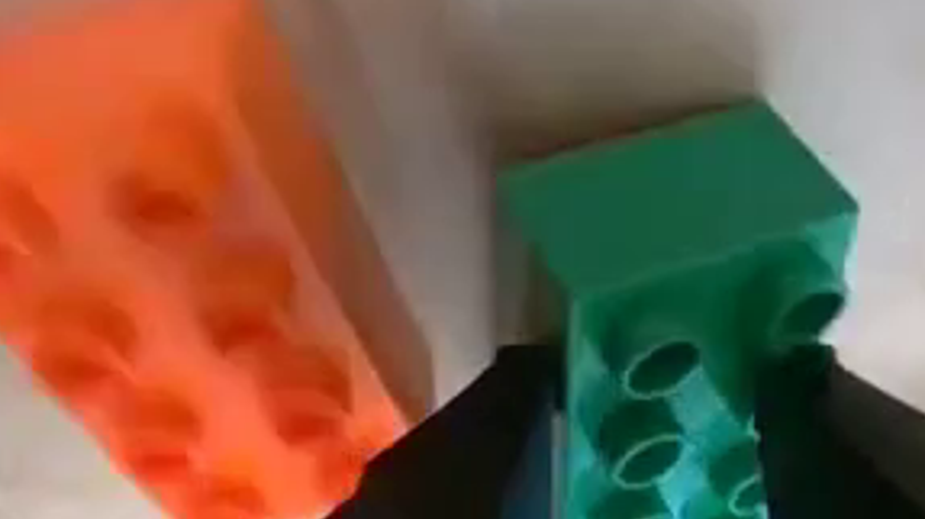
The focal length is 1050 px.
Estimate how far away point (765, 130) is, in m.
0.107
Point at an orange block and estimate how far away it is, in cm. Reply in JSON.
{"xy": [130, 253], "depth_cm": 9.0}
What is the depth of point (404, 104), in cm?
10.6
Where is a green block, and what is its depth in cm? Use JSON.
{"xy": [668, 381], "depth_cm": 10.1}
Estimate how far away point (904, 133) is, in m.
0.117
